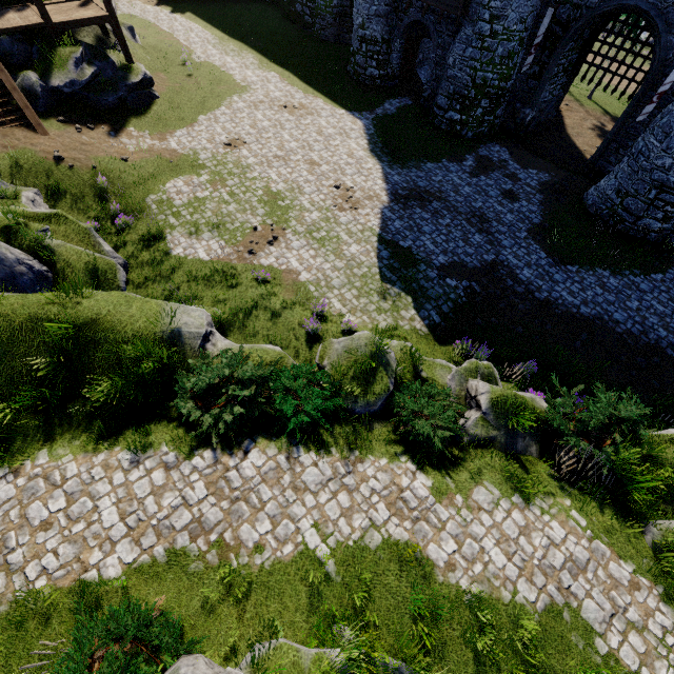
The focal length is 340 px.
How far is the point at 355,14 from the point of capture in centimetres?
2230

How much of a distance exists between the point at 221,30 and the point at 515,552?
39.1m

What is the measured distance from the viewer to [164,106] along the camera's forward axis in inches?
797

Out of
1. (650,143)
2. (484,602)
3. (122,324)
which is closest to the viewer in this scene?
(484,602)

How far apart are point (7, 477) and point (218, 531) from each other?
4295 mm

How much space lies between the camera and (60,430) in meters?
7.39

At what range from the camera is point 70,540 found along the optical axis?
6215mm

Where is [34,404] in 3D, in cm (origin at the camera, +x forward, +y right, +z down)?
(748, -672, 151)

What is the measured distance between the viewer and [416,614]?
6312 millimetres

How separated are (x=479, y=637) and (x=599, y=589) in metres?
2.85

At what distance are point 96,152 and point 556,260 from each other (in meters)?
22.4

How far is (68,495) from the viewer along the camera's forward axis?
6582mm

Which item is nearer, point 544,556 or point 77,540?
point 77,540

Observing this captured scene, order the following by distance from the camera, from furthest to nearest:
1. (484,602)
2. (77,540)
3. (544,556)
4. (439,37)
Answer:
(439,37), (544,556), (484,602), (77,540)

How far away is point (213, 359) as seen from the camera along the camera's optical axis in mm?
8547

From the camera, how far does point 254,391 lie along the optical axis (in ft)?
26.7

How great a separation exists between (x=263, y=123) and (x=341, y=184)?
7288mm

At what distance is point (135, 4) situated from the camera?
1197 inches

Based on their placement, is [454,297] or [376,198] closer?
[454,297]

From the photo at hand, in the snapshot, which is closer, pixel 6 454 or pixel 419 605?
pixel 419 605

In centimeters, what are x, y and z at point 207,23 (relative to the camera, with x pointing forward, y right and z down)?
(2867, -1098, -2666)

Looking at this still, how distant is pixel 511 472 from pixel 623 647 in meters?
3.44

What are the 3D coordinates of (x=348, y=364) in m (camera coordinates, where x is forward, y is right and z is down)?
(9.27, 0.30, 0.77)
